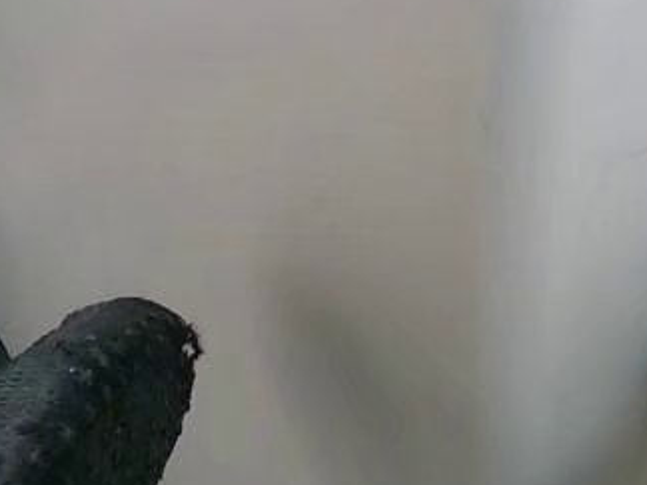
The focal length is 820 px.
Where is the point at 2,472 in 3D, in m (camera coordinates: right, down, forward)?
(-0.025, 0.018, 0.064)

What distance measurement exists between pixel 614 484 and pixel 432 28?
0.057 m

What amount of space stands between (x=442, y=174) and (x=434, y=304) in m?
0.015

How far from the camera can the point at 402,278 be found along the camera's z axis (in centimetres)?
8.8

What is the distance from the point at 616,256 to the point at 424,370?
2.5cm

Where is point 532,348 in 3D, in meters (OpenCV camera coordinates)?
(0.021, 0.010, 0.079)

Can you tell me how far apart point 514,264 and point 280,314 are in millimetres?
46

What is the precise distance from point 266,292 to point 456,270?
0.041 metres

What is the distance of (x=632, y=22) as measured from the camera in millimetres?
71

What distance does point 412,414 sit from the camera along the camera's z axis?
9.6cm

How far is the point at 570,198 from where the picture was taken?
0.074 m

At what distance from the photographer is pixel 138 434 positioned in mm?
83

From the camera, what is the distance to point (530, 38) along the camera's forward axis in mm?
67

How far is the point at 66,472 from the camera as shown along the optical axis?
2.70 inches

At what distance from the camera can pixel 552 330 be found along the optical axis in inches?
3.10

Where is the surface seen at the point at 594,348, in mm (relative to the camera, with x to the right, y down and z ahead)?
(28, 11, 83)

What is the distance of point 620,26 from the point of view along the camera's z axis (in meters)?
0.071
